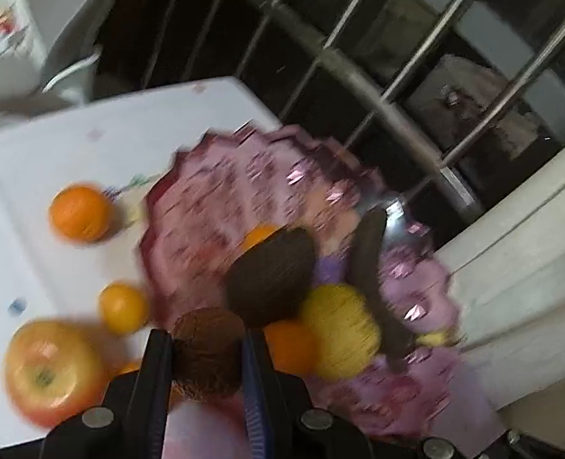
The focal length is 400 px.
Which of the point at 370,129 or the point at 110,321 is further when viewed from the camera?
the point at 370,129

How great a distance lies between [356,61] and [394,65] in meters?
0.06

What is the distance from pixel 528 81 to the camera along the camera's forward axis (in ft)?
1.28

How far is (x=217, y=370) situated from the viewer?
0.12 m

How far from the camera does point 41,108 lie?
1.216ft

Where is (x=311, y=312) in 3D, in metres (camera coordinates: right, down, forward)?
(0.022, 0.058, 0.278)

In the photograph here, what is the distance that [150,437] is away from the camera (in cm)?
7.3

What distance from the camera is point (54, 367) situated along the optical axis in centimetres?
17.2

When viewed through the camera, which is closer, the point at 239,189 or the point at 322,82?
the point at 239,189

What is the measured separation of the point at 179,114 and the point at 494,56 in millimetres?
388

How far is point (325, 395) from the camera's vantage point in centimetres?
28.4

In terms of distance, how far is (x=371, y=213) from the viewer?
357mm

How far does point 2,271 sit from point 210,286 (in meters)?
0.15

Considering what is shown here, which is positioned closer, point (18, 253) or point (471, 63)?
point (18, 253)

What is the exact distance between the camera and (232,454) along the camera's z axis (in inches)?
9.65

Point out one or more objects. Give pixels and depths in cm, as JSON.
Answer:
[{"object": "small brown fruit", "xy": [207, 351], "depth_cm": 12.0}, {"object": "big apple", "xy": [51, 371], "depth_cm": 17.1}]

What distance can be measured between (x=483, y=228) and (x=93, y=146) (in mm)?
379

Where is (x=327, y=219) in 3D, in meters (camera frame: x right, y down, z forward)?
(0.043, -0.010, 0.382)
